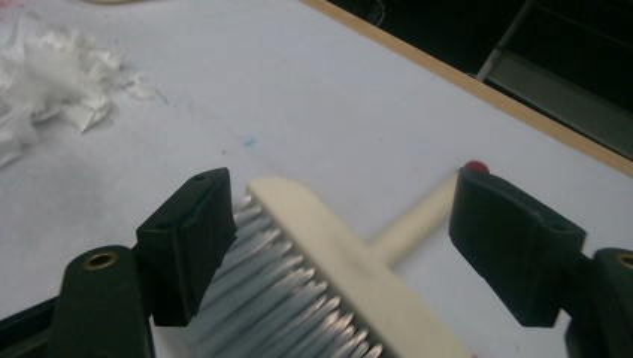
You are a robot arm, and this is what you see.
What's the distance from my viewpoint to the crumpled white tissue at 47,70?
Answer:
Maybe 21.0 centimeters.
